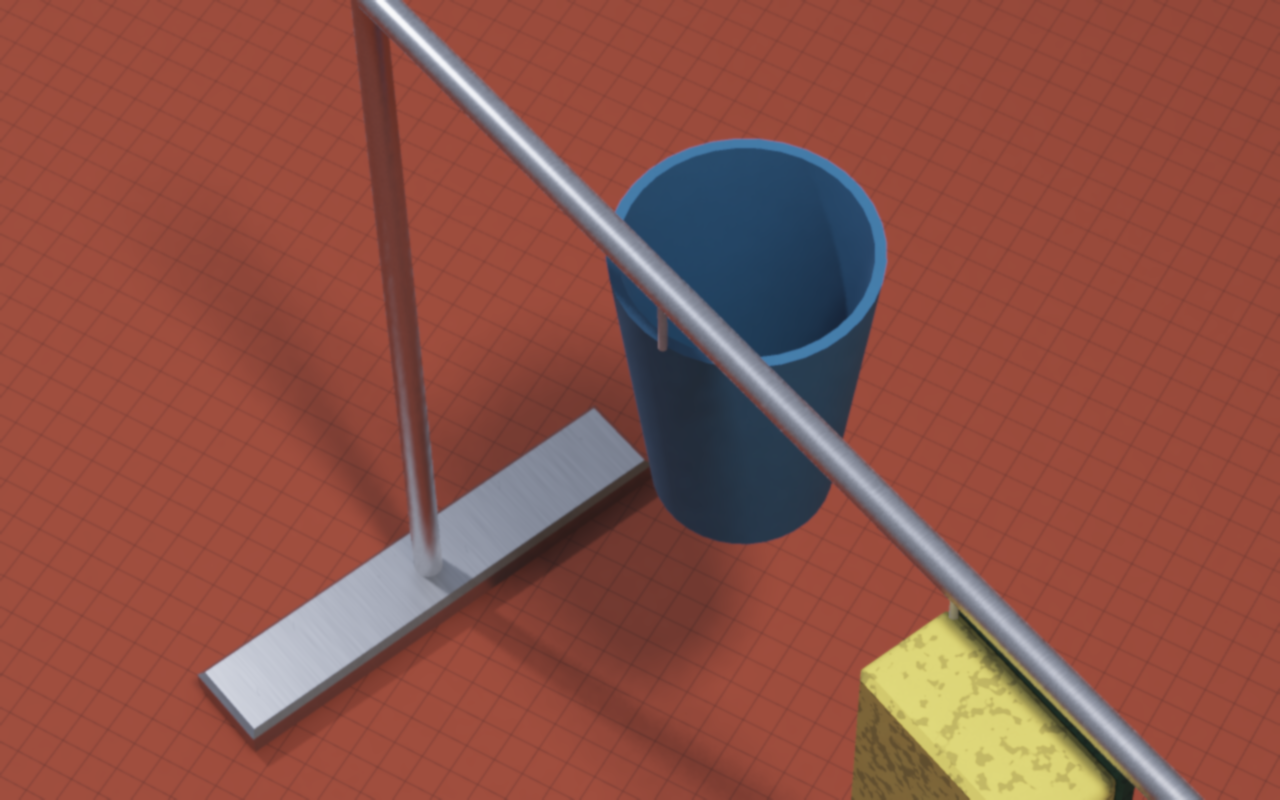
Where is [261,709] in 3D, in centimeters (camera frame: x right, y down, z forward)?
(-11.8, 9.7, 127.7)

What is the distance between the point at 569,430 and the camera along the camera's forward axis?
1333 millimetres

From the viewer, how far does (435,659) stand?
4.266 ft

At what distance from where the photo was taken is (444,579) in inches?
51.29

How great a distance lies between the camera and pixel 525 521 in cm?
131.4

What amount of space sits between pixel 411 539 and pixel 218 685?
7.6cm

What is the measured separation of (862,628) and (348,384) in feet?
0.632

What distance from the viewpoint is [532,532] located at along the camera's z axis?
131.2 cm

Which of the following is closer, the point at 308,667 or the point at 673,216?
the point at 673,216

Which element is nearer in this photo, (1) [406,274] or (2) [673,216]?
(2) [673,216]

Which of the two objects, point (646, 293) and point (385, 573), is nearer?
point (646, 293)

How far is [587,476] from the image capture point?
4.342ft

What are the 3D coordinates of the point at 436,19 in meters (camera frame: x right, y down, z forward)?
(-0.072, -0.134, 1.444)

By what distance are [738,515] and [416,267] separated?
0.306 m

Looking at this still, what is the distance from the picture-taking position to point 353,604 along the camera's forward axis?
129.8 cm

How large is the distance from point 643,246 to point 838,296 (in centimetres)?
9.3

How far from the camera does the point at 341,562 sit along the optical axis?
132.1 centimetres
